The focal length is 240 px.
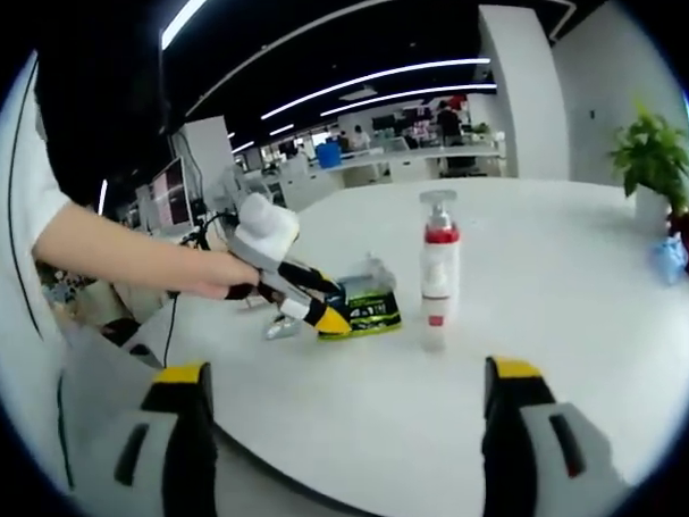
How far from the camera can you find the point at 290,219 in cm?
25.8

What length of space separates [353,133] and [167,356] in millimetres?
5879

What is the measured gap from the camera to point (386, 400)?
0.688 ft

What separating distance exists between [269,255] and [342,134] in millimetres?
5809

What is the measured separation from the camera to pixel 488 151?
200.3 centimetres

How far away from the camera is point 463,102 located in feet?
13.77

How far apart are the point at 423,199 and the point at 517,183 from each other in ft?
2.83

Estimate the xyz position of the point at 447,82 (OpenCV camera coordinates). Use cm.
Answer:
(243.6, -417.4, 408.9)

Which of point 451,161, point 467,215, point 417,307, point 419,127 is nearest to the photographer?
point 417,307

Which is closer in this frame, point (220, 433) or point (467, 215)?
point (220, 433)

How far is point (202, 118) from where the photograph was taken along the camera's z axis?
3.77 m

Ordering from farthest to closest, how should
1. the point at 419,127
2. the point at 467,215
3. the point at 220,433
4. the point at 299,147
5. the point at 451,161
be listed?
1. the point at 299,147
2. the point at 419,127
3. the point at 451,161
4. the point at 467,215
5. the point at 220,433

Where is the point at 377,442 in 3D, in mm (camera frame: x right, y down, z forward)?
(30, 170, 169)

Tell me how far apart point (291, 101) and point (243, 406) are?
18.805ft

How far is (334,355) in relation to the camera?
28.4 centimetres

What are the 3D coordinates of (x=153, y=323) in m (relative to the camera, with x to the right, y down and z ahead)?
(-0.490, 0.167, 0.448)

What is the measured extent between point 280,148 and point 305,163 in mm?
2574

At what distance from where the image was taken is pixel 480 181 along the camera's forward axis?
884 mm

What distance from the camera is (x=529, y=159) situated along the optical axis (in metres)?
1.77

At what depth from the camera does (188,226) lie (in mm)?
632

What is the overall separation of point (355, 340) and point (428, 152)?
2633 millimetres

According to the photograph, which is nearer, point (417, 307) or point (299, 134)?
point (417, 307)

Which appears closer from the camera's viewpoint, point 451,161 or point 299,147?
point 451,161
